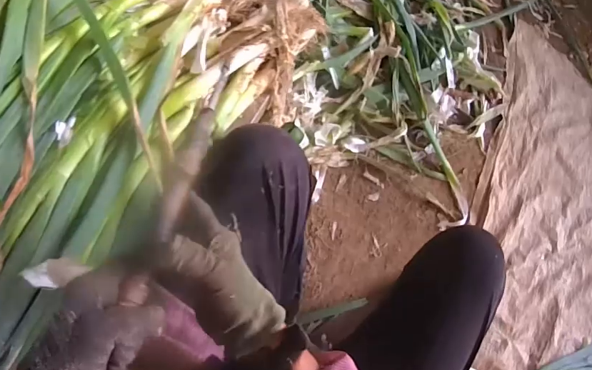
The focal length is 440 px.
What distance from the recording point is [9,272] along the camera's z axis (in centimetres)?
42.0

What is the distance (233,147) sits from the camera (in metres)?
0.506

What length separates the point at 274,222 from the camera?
19.92 inches

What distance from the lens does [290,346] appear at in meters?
0.357

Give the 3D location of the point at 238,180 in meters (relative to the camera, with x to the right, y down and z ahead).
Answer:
(-0.066, -0.005, 0.501)

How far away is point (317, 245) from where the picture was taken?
957 mm

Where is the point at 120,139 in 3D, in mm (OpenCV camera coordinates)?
(-212, -56, 501)

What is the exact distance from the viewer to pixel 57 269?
13.99 inches

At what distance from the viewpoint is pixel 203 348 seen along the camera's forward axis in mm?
428

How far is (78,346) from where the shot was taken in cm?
26.6

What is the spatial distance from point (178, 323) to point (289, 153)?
0.776 feet

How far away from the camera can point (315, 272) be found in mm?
935

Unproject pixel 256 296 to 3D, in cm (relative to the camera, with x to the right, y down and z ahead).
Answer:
(-3.1, 9.2, 35.5)

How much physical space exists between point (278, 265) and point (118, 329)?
0.247 metres
